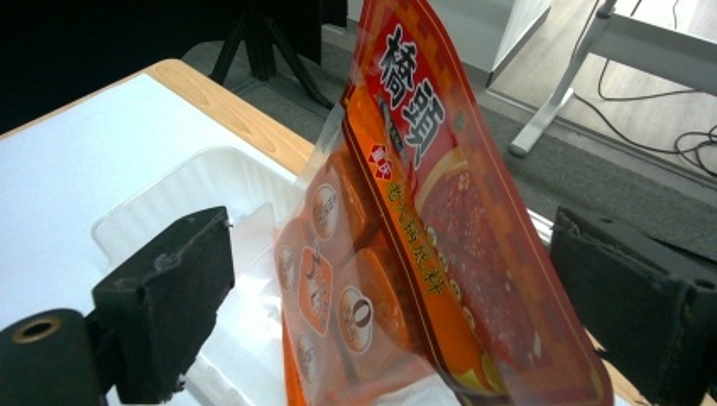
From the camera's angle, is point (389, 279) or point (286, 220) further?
point (286, 220)

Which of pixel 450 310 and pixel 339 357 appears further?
pixel 339 357

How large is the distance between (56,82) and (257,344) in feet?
3.791

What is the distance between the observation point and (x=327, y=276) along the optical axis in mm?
224

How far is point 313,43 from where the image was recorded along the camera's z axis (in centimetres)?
142.8

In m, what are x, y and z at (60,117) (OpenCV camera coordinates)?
(-0.382, -0.111, 0.469)

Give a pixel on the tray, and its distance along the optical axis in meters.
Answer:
(169, 198), 0.310 meters

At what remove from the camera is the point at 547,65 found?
1758mm

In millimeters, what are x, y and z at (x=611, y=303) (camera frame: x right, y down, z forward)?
(51, 20, 73)

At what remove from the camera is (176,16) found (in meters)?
1.284

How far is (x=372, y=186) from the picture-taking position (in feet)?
0.643

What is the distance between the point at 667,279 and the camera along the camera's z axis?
6.1 centimetres

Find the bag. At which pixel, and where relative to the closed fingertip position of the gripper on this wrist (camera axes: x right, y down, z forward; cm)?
[406, 237], offset (1.5, 0.8, 6.4)

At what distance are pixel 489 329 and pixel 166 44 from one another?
153.9 centimetres

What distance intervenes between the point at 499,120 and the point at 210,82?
49.33 inches

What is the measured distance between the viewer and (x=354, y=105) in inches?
8.36

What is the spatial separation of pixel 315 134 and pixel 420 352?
4.274 ft

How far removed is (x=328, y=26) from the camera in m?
1.870

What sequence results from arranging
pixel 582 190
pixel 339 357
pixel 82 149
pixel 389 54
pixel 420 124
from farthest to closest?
pixel 582 190 > pixel 82 149 > pixel 339 357 > pixel 389 54 > pixel 420 124
